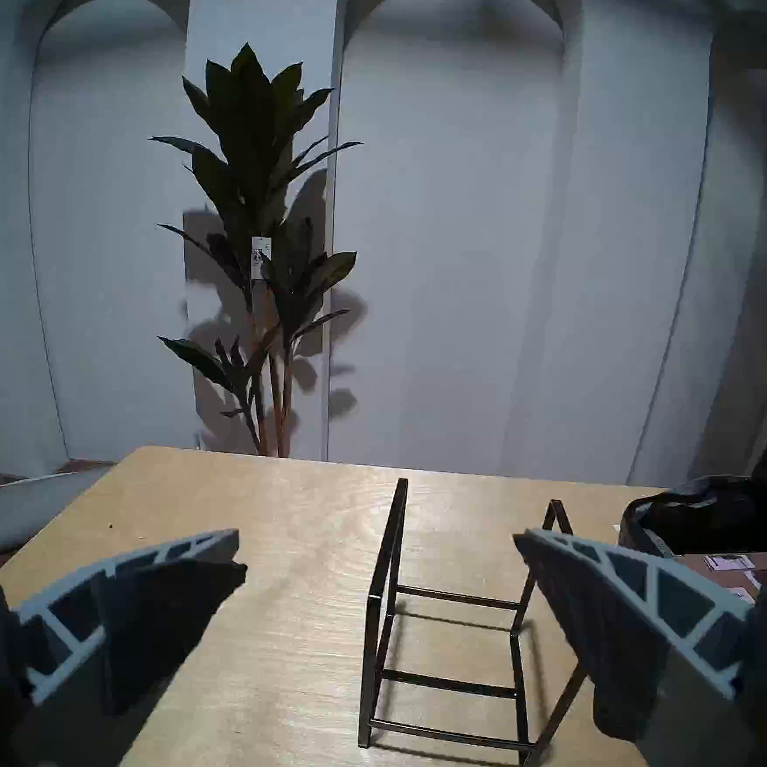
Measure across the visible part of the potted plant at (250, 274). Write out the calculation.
Actual size ≈ 106.0 cm
Edge pixels: (245, 423), (259, 63)
Apparent size = sqrt((259 - 245)^2 + (423 - 63)^2) = 360 px
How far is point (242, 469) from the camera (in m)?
0.557
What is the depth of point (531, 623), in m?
0.356
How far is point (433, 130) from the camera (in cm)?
142.6
